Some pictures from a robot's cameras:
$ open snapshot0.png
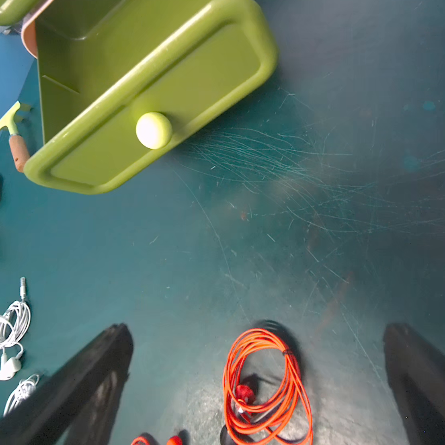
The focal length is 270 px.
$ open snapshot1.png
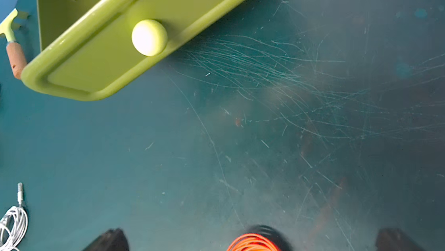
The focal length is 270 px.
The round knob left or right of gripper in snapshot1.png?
Left.

